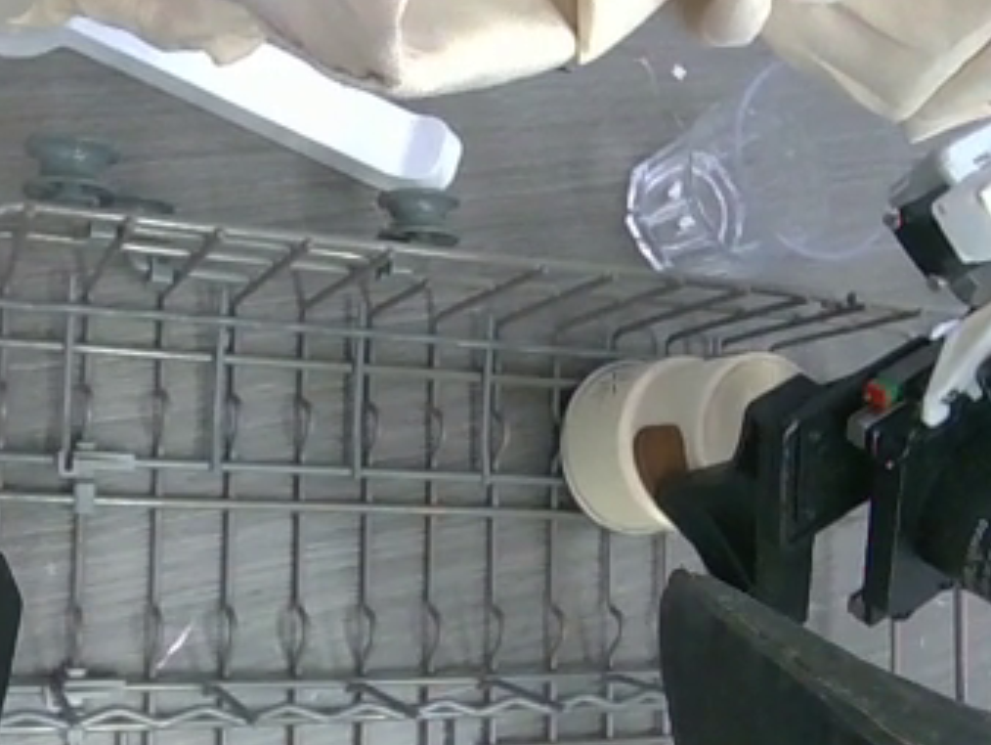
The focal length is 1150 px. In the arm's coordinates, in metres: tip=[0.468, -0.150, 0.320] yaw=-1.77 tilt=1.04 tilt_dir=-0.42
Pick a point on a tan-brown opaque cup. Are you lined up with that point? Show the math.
Tan-brown opaque cup: at (649, 420)
Where the gripper would land if lowered straight down: (67, 585)
Error right in the picture ≈ 0.206 m
Error up in the picture ≈ 0.064 m
Picture right, in the arm's axes = (cos(yaw), sin(yaw)) = (cos(-1.77), sin(-1.77)) = (-0.198, -0.980)
Picture up, in the arm's axes = (-sin(yaw), cos(yaw)) = (0.980, -0.198)
Move = error right × picture right + error up × picture up = 0.206 × (-0.198, -0.980) + 0.064 × (0.980, -0.198) = (0.022, -0.215) m
Goal = tip + move = (0.468, -0.150) + (0.022, -0.215) = (0.490, -0.365) m
Length of the move = √(0.022² + (-0.215)²) = 0.216 m
Lined up (within 0.02 m)? 0.216 ≥ 0.02, so no
